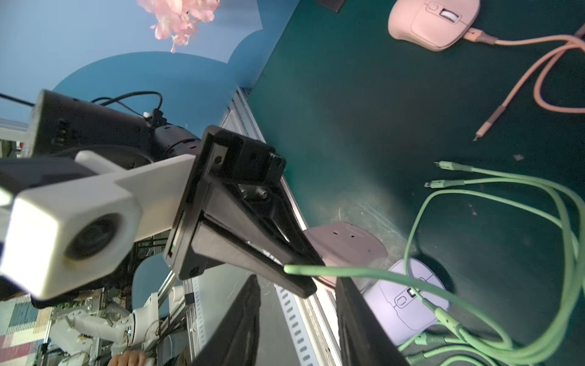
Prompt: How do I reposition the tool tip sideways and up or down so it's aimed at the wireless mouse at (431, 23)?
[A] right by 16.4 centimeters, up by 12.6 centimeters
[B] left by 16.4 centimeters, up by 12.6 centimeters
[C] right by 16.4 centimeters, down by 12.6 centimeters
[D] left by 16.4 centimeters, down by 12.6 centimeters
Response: [A]

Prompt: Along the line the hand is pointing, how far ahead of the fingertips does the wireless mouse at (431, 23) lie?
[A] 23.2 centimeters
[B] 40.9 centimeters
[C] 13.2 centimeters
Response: [A]

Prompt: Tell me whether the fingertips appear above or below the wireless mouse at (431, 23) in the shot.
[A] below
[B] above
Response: [A]

